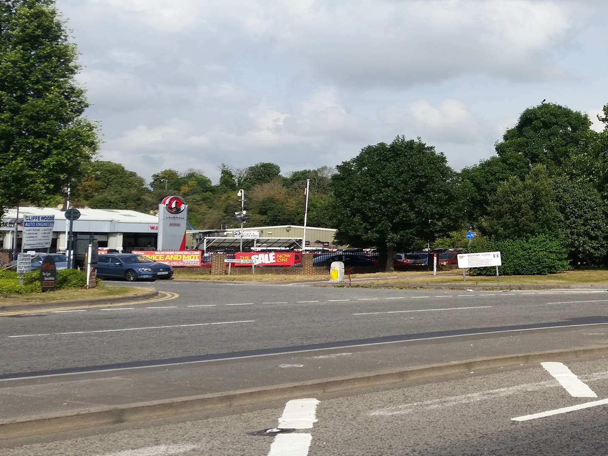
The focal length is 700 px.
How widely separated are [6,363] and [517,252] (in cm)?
3424

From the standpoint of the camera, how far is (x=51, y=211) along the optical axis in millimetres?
73638

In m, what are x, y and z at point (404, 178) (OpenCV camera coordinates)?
(6.78, -3.32, 47.07)

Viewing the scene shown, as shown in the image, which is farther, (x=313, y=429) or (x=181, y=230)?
(x=181, y=230)

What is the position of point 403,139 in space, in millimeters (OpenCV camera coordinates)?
(7160, -6362, 50123)

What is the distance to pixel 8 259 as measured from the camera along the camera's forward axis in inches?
1958

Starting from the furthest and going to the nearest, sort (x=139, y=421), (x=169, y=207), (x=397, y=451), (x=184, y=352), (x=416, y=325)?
1. (x=169, y=207)
2. (x=416, y=325)
3. (x=184, y=352)
4. (x=139, y=421)
5. (x=397, y=451)

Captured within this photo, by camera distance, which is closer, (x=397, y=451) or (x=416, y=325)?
(x=397, y=451)

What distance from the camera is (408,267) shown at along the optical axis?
50.3 m

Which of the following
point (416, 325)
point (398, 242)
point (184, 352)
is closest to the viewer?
point (184, 352)

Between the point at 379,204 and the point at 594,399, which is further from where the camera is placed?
the point at 379,204

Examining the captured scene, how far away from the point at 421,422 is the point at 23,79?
20.6 m

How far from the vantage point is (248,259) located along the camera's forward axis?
4588 centimetres

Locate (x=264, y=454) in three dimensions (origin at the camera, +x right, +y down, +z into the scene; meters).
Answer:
(-0.31, 1.80, 5.56)

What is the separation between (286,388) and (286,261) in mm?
37617

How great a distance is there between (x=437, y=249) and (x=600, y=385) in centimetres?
5295

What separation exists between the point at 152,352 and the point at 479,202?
58.9 metres

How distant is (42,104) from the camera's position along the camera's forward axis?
22.8 meters

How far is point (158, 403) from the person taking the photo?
692 cm

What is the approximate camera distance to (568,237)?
4409cm

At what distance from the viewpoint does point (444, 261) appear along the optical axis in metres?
50.1

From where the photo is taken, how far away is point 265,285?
34418mm

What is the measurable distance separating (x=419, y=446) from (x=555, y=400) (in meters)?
2.44
